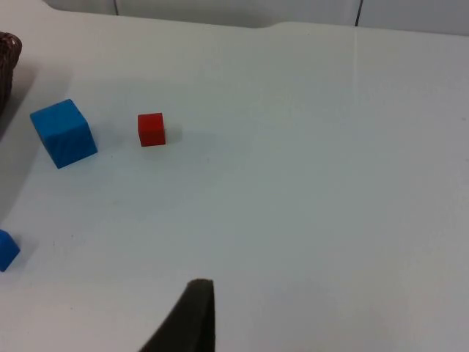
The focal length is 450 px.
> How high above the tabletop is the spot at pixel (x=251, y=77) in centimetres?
0.0
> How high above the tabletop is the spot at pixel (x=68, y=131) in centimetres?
4.8
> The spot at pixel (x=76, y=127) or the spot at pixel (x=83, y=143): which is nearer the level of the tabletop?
spot at pixel (x=83, y=143)
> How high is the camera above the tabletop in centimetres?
39.1
